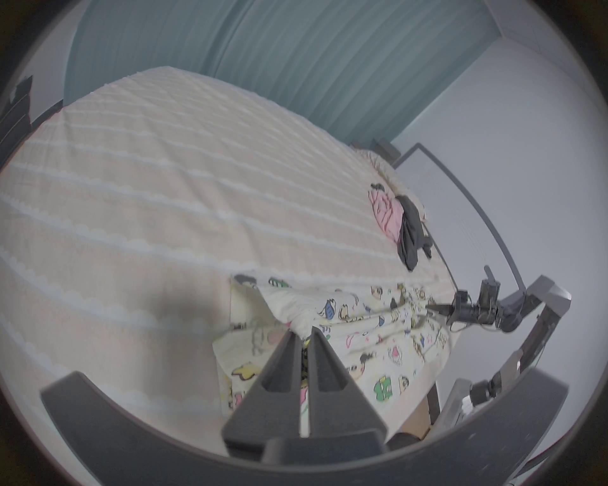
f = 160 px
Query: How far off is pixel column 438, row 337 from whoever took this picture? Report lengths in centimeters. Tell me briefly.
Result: The estimated depth of pixel column 438, row 337 from the camera is 32.8 centimeters.
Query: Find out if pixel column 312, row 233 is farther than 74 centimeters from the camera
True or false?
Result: False
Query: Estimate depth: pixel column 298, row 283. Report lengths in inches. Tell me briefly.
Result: The distance from the camera to pixel column 298, row 283 is 9.4 inches.
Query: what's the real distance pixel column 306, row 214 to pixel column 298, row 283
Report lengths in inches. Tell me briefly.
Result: Between pixel column 306, row 214 and pixel column 298, row 283, the distance is 6.3 inches.
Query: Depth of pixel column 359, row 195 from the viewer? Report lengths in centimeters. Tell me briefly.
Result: The depth of pixel column 359, row 195 is 60.9 centimeters.
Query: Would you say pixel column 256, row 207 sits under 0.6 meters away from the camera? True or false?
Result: True
